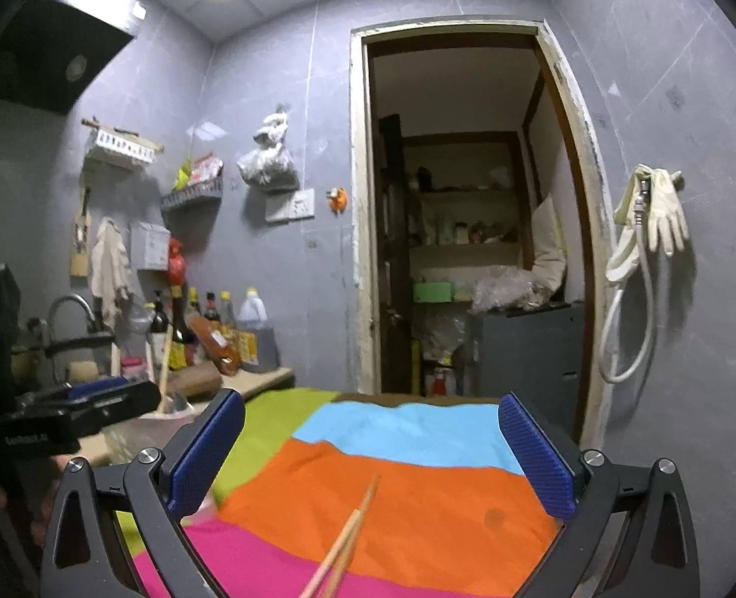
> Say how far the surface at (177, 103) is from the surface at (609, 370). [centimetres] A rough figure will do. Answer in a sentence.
Measured point to point, the surface at (177, 103) and the surface at (609, 370) are 185 cm apart.
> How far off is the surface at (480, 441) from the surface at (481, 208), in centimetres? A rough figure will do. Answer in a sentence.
The distance separating the surface at (481, 208) and the surface at (480, 441) is roughly 191 cm.
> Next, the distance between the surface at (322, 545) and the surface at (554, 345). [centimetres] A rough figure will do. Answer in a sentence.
The distance separating the surface at (322, 545) and the surface at (554, 345) is roughly 113 cm.
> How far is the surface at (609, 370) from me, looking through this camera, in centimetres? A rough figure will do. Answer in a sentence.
The surface at (609, 370) sits 64 cm from the camera.
